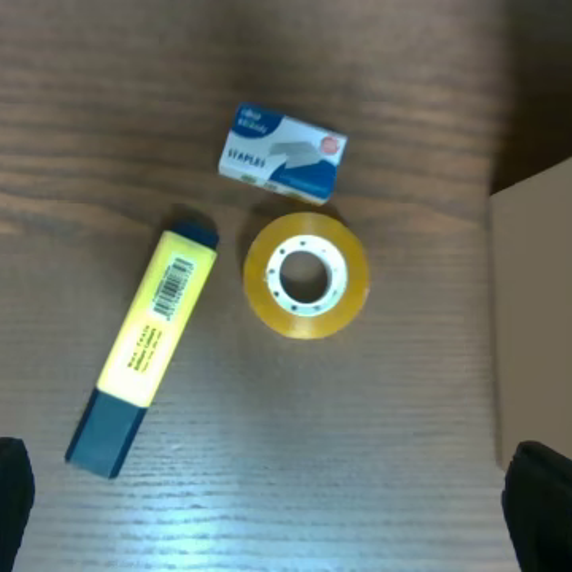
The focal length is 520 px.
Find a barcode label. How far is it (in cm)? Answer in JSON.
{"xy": [181, 267], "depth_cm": 22.6}
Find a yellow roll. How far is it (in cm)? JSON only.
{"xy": [312, 232], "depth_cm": 22.7}
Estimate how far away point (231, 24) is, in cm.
25.0
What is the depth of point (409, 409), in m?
0.246
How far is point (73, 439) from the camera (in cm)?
21.9
